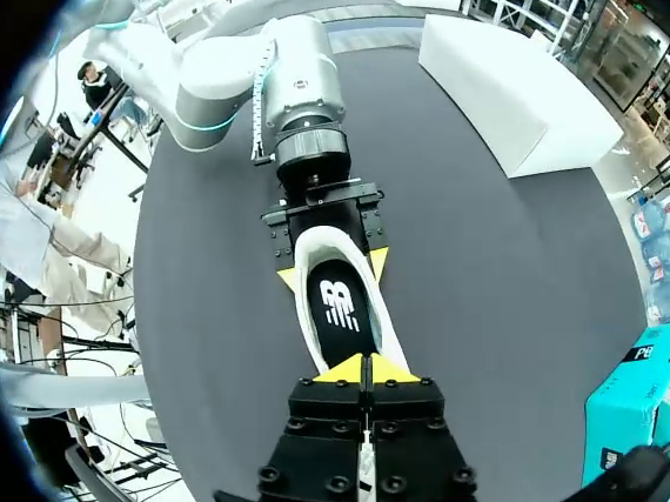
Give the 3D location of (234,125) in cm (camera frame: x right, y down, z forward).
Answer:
(-21.1, -25.5, 42.8)

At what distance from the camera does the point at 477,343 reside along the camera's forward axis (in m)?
0.249

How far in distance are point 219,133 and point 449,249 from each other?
1.171ft

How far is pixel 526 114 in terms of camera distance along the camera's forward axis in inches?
8.67

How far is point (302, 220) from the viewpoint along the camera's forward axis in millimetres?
289

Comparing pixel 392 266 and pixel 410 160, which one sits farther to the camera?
pixel 410 160

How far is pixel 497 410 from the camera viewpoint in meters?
0.214

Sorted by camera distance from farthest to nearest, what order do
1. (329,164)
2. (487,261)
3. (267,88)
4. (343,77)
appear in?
(343,77) > (487,261) > (267,88) > (329,164)

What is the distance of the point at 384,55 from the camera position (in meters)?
0.463

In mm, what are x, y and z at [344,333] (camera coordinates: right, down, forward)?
(9, 83, 240)

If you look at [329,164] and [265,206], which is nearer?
[329,164]

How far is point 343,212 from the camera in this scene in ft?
1.010

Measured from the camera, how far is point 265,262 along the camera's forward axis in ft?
1.044

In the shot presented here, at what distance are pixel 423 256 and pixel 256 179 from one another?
27.4 centimetres

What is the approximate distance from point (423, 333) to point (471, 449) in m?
0.182

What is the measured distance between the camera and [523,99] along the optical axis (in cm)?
21.1

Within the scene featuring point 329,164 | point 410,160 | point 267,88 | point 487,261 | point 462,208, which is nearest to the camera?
point 329,164

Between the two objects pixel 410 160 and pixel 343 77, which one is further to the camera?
pixel 343 77

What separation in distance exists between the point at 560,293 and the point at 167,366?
1.994 ft

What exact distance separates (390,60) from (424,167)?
1.161 feet

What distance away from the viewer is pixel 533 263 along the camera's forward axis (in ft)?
0.880

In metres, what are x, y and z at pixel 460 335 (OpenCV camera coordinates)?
(0.149, 0.102, 0.257)

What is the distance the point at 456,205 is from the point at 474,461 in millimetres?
362
